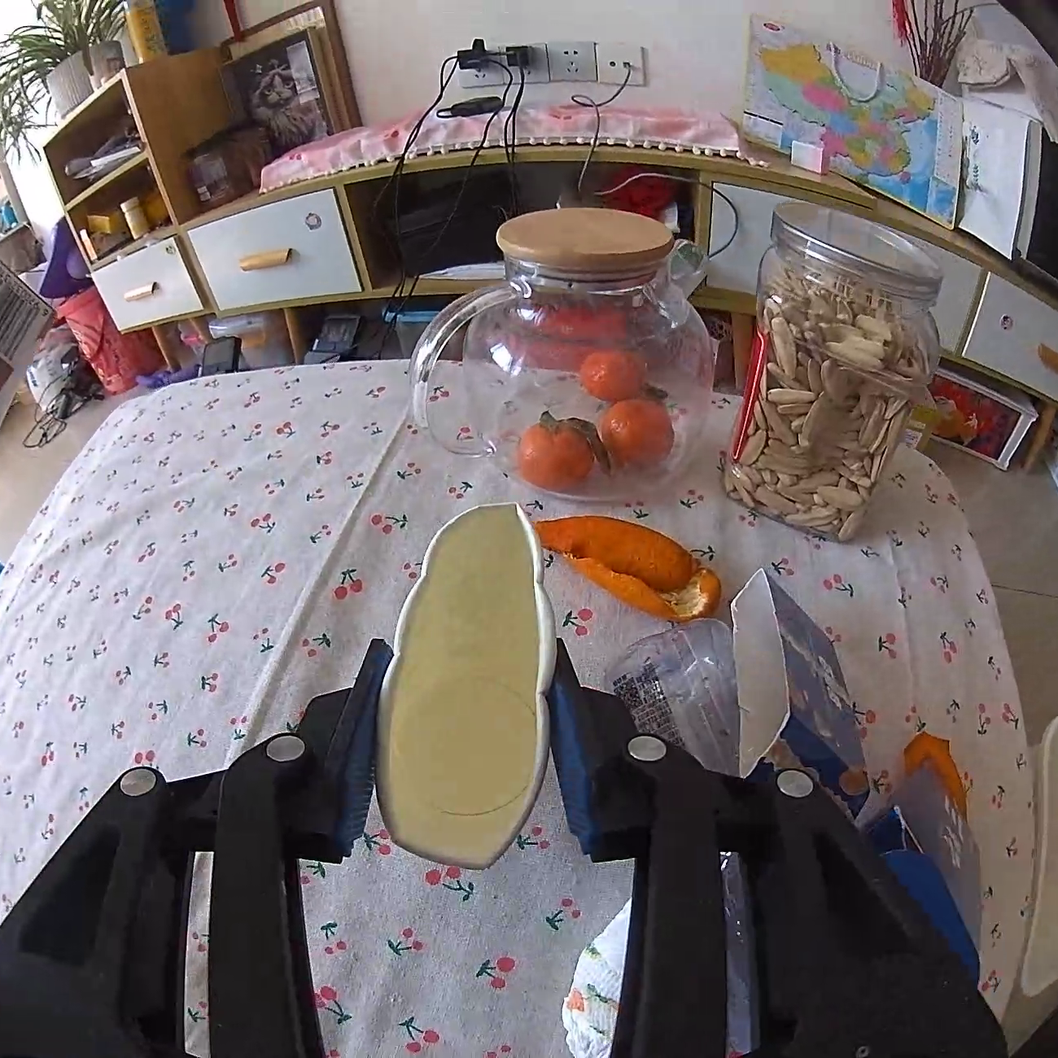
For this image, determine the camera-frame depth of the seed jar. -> Approx. 16.7 cm.
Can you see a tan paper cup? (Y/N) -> N.
